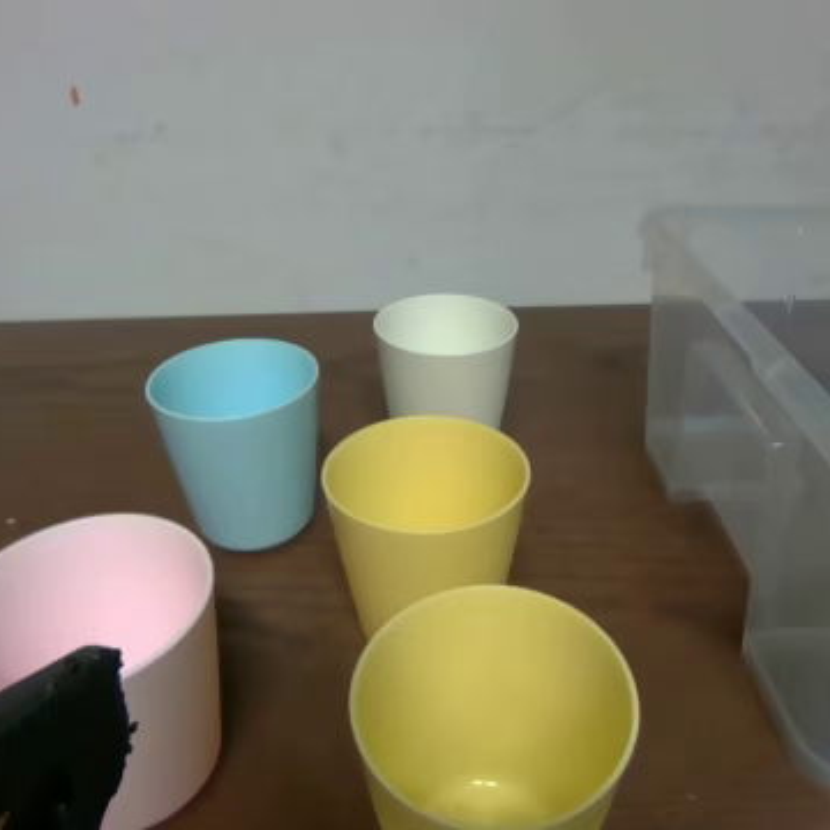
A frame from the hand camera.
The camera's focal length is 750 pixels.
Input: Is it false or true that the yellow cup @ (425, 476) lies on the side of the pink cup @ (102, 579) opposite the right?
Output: false
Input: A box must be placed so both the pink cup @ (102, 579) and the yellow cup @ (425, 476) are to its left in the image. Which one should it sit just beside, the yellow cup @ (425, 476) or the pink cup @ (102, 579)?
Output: the yellow cup
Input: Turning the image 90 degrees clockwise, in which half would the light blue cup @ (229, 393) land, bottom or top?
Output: top
